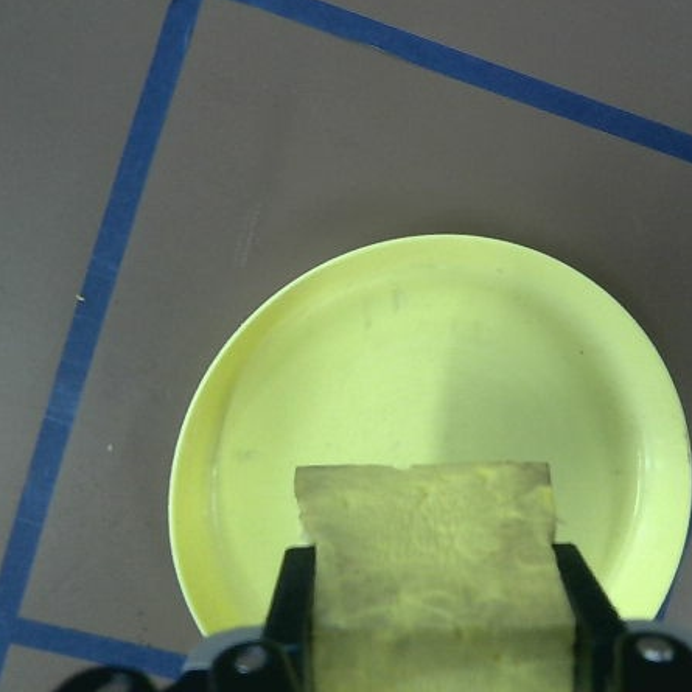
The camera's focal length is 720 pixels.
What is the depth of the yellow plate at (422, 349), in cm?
25.7
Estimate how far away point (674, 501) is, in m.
0.27
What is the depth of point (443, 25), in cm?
25.7
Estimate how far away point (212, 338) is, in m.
0.26
